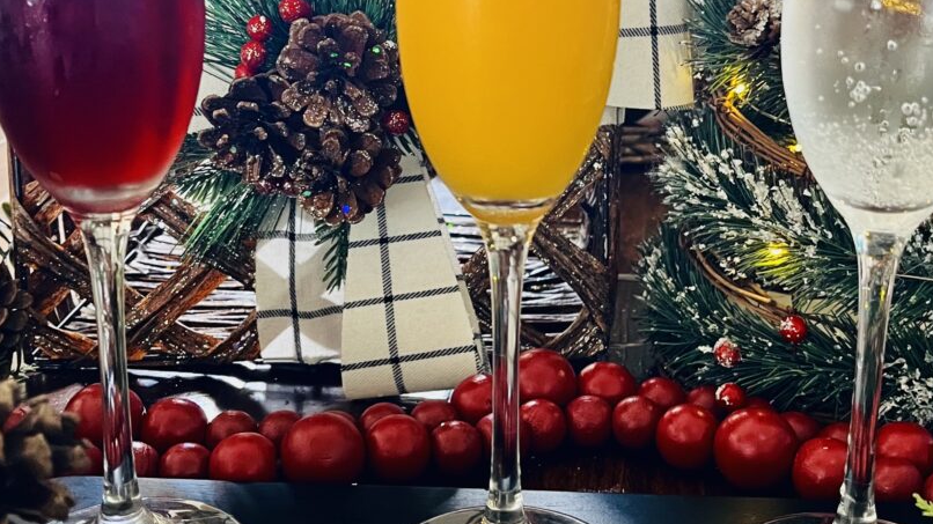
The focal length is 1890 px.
I want the one farther from the camera, the pinecone at (255,132) or the champagne flute with red juice at (90,82).
(1) the champagne flute with red juice
(2) the pinecone
-> (2) the pinecone
Does the pinecone at (255,132) have a width larger than 80 mm?
(1) Yes
(2) No
-> (2) No
